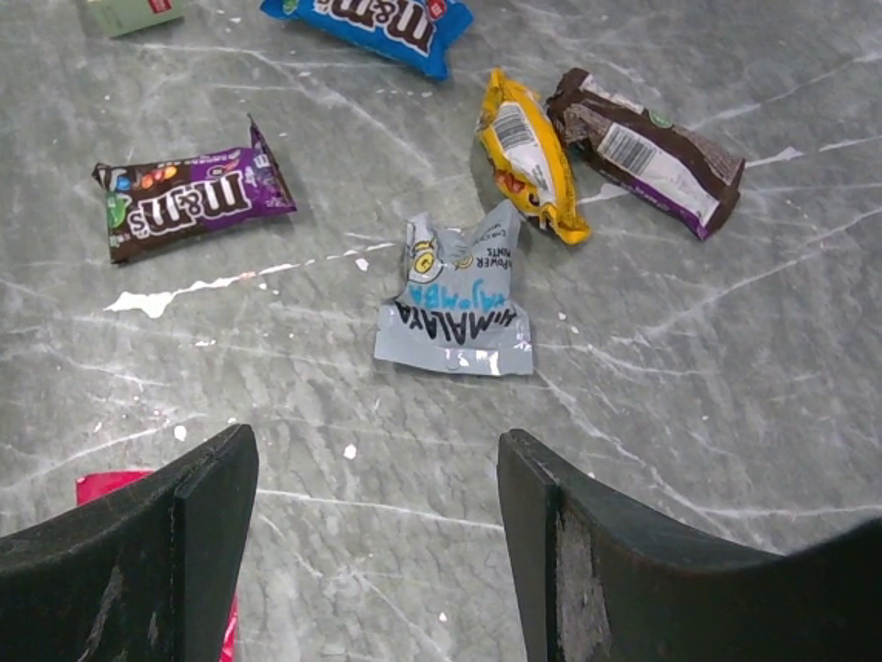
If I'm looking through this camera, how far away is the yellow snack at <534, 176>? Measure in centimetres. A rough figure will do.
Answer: approx. 34 cm
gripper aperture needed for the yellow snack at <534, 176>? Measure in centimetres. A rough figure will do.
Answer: approx. 4 cm
